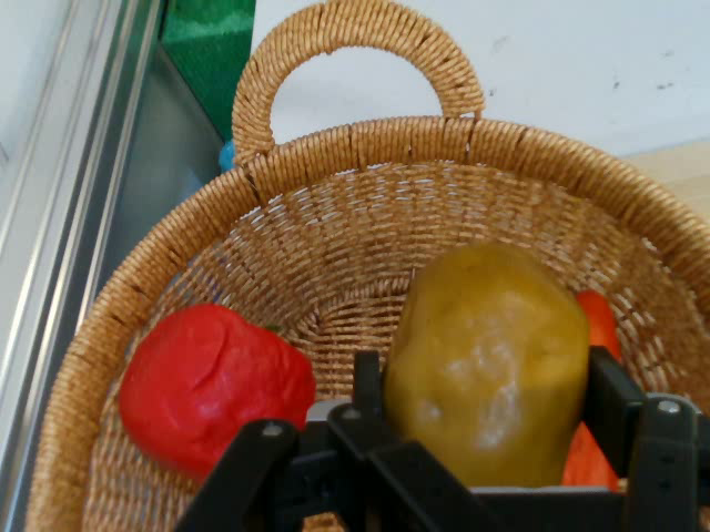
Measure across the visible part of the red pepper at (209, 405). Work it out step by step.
Actual span ≈ 6.1 cm
Edge pixels: (175, 470), (252, 324)
Span in the image = √((252 - 175)² + (470 - 324)²) = 165 px
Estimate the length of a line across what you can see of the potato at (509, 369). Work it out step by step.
Actual span ≈ 4.7 cm
Edge pixels: (391, 349), (585, 382)
Span in the image = √((585 - 391)² + (382 - 349)²) = 197 px
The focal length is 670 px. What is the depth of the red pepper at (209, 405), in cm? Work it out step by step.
Distance from the camera = focal length · actual span / span in the image = 670 · 6.1 / 165 = 24.8 cm
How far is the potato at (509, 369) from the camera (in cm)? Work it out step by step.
Distance from the camera = focal length · actual span / span in the image = 670 · 4.7 / 197 = 16.0 cm
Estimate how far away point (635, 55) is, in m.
0.387
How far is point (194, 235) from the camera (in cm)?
29.4
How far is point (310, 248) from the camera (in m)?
0.323
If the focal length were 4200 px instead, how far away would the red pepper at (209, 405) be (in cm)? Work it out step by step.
Distance from the camera = focal length · actual span / span in the image = 4200 · 6.1 / 165 = 155.3 cm
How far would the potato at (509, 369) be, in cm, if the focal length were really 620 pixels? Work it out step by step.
Distance from the camera = focal length · actual span / span in the image = 620 · 4.7 / 197 = 14.8 cm
